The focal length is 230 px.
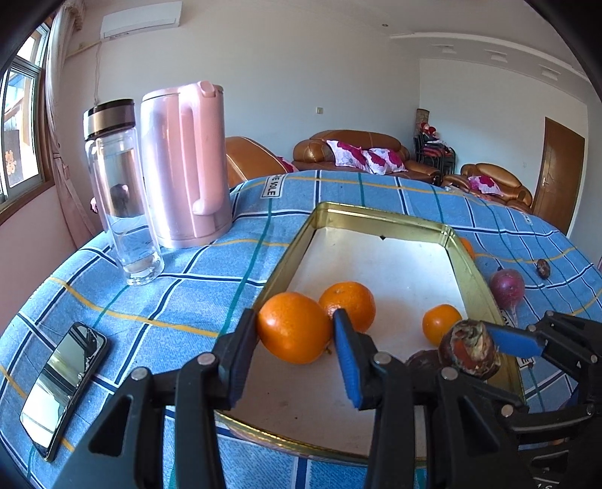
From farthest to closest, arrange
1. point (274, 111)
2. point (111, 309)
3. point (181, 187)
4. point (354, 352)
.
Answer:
point (274, 111) → point (181, 187) → point (111, 309) → point (354, 352)

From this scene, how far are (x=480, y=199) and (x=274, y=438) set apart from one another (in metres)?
0.574

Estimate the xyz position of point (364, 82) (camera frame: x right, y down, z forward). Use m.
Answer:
(1.028, -2.571, 2.550)

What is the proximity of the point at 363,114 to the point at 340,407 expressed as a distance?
11.850 ft

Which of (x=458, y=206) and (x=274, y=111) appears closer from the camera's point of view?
(x=458, y=206)

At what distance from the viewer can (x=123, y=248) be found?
8.46 inches

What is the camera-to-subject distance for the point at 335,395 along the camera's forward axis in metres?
0.138

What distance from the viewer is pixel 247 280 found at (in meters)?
0.249

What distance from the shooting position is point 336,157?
2302 millimetres

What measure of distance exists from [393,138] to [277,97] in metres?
1.963

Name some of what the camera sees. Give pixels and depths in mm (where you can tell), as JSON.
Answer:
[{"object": "phone", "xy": [62, 384]}, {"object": "tray", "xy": [380, 216], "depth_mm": 302}, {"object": "pink kettle", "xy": [184, 162], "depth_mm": 246}, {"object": "mangosteen", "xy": [470, 348], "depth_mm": 91}]

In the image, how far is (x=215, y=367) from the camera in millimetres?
74

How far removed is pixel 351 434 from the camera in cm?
11.2

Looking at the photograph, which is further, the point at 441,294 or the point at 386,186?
the point at 386,186

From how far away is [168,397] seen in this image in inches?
2.45

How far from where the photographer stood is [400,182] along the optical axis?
1.301ft

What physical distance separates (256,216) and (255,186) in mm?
78

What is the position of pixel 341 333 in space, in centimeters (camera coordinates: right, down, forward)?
(2.1, 3.4, 9.8)
